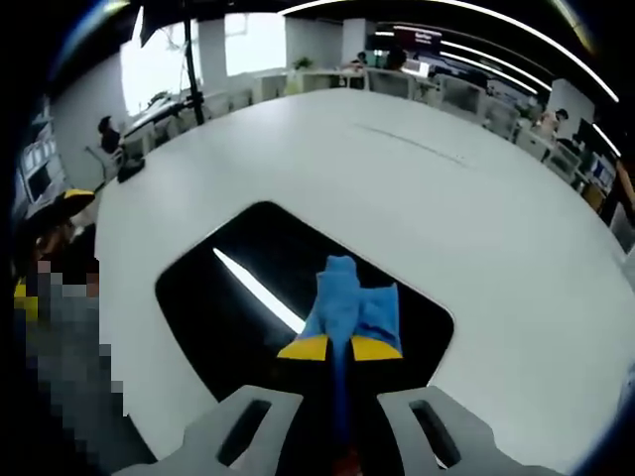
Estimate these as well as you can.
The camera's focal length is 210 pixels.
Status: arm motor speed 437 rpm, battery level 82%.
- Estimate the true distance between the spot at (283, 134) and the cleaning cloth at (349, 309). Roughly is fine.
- Between the spot at (283, 134) and the cleaning cloth at (349, 309), the distance is 39 cm.
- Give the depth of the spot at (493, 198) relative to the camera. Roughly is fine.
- The spot at (493, 198) is at a depth of 26 cm.
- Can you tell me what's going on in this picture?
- A gripper with yellow tips is at a blue cloth over a shiny black panel on a white table, with an office and people in the background.
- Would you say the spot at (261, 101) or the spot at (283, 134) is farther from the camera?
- Between the spot at (261, 101) and the spot at (283, 134), the greater distance from the camera belongs to the spot at (261, 101).
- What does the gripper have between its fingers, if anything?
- The gripper is holding a blue cloth.
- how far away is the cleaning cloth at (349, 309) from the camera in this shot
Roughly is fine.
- From the look of it, the cleaning cloth at (349, 309) is 12 cm from the camera.
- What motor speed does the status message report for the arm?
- 437 rpm
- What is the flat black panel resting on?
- The black panel is resting on a white table.
